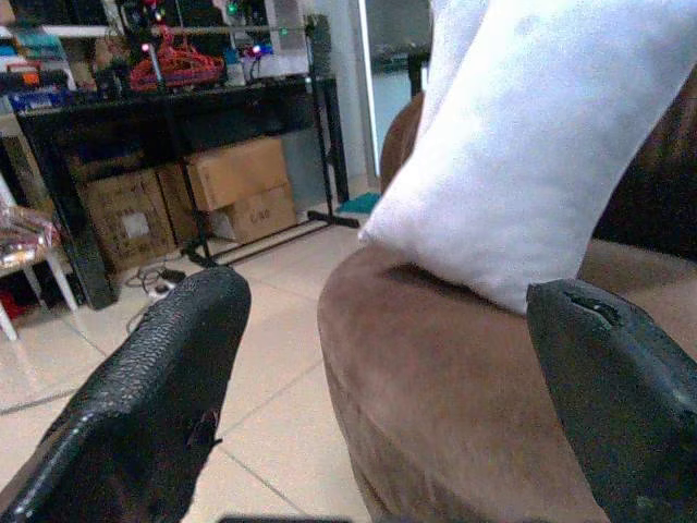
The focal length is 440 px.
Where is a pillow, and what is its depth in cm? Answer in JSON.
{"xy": [562, 86], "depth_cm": 47.0}
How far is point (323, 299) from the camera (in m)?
0.674
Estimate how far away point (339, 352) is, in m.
0.554
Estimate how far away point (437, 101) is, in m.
0.668
